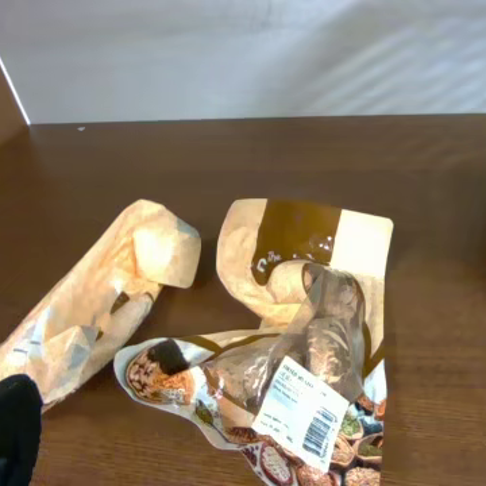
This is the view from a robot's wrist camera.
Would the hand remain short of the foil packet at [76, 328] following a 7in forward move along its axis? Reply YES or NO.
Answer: NO.
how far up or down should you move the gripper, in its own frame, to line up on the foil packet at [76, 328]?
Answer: 3.2in down.
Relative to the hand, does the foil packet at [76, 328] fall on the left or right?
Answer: Left.
